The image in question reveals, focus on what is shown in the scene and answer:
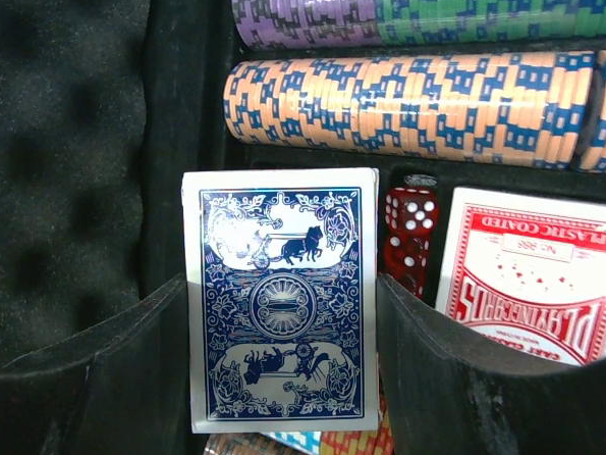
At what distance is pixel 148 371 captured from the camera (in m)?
0.096

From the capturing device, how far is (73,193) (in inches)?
7.24

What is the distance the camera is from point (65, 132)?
0.580 ft

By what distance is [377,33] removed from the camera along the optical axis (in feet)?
0.529

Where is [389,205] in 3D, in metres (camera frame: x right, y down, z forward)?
(0.038, -0.010, 0.176)

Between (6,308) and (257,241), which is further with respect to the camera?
(6,308)

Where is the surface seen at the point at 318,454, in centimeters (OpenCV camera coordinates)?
(0.7, 10.4, 18.1)

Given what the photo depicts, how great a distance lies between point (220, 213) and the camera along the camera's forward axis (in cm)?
13.4

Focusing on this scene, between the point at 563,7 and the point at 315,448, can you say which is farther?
the point at 315,448

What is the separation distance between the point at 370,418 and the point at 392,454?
4.5 centimetres

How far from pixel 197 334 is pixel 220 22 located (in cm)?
14.2

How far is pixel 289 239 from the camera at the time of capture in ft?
0.439

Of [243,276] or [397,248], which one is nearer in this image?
[243,276]

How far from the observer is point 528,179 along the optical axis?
14.8 centimetres

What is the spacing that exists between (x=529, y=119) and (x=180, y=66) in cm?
14.7

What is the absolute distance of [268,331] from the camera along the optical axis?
13.4cm

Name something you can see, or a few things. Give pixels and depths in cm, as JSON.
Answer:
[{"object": "blue deck", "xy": [280, 302], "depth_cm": 13.4}]

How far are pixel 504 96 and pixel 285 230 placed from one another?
8.5cm
